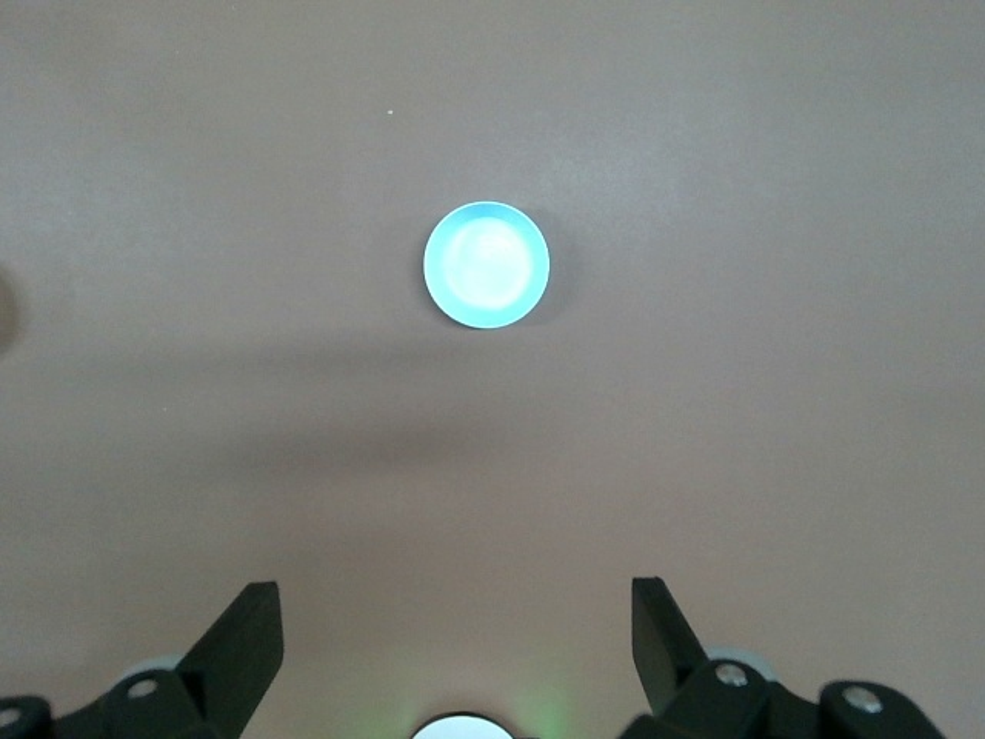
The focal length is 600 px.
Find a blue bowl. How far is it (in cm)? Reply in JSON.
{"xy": [487, 265], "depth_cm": 60.2}
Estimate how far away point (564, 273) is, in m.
0.613
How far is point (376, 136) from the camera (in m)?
0.587
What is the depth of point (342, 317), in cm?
62.4
